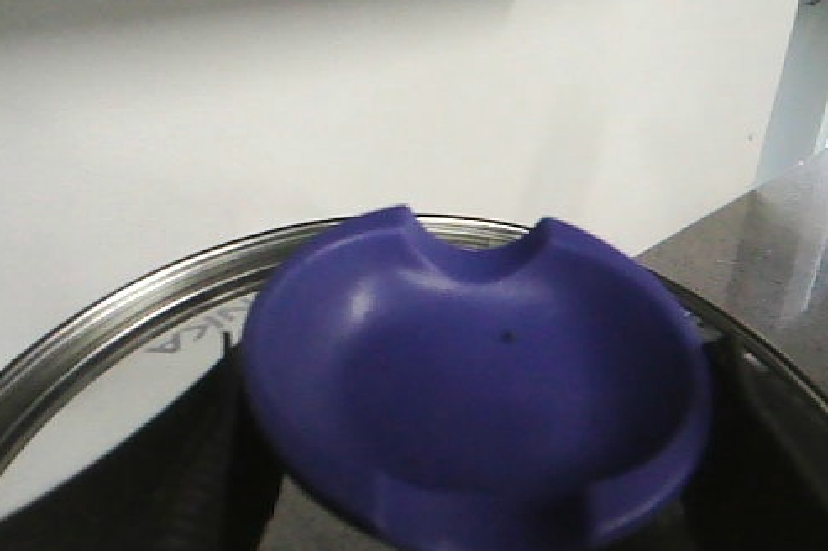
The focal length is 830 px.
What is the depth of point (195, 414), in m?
0.087
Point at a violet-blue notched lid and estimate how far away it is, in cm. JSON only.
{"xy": [497, 405], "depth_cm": 11.1}
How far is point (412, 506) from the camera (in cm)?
8.7
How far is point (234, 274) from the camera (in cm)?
18.7
